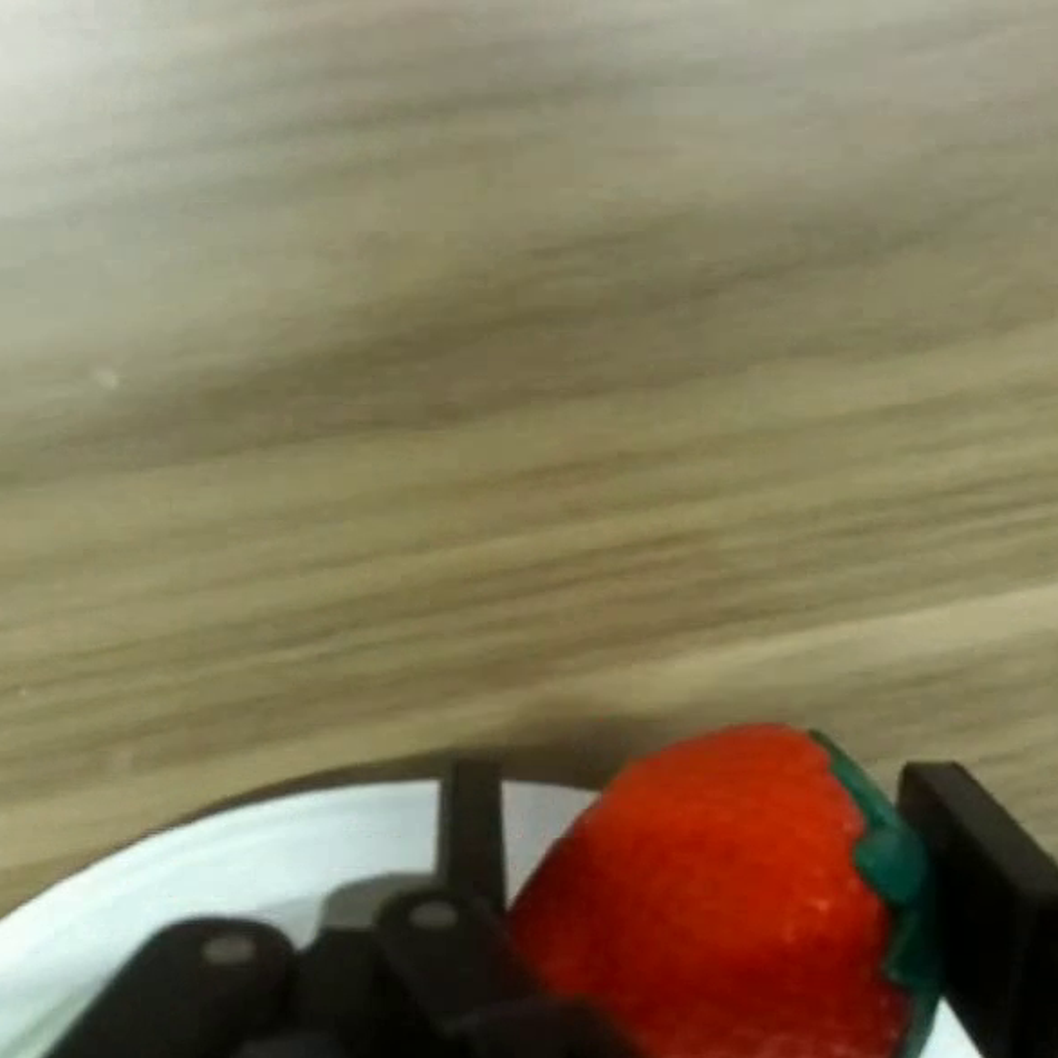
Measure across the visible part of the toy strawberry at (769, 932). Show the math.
Physical size: about 4.6 cm
Endpoints: (604, 793), (917, 1057)
Size in pixels = sqrt((917 - 604)^2 + (1057 - 793)^2) = 409 px
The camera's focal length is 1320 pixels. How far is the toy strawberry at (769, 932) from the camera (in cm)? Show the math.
Depth = focal length * physical size / size in pixels = 1320 * 4.6 / 409 = 14.8 cm
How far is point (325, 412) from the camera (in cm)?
18.7
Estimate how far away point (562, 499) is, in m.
0.193
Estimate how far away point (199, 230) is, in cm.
17.7
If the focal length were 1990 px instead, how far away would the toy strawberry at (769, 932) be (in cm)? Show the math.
Depth = focal length * physical size / size in pixels = 1990 * 4.6 / 409 = 22.4 cm
